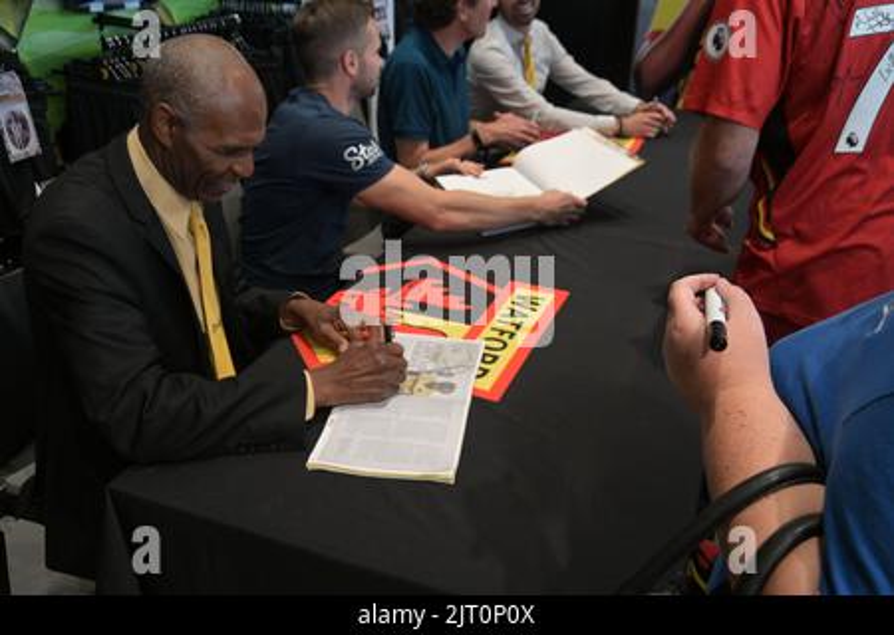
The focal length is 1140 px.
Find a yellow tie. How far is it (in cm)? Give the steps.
Position in the image: (209, 296)
Endpoints: (193, 203), (225, 378)
Apparent size = sqrt((225 - 193)^2 + (378 - 203)^2) = 178 px
True size ≈ 32.0 cm
Distance from the camera = focal length * true size / apparent size = 1140 * 32.0 / 178 = 204.9 cm
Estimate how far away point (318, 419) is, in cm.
181.8
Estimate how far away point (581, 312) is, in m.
2.147
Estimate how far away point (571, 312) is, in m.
2.143
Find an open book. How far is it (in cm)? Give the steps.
Position in the image: (555, 167)
Endpoints: (444, 187), (640, 159)
Apparent size = sqrt((640 - 444)^2 + (187 - 159)^2) = 198 px
True size ≈ 46.7 cm
Distance from the camera = focal length * true size / apparent size = 1140 * 46.7 / 198 = 268.9 cm
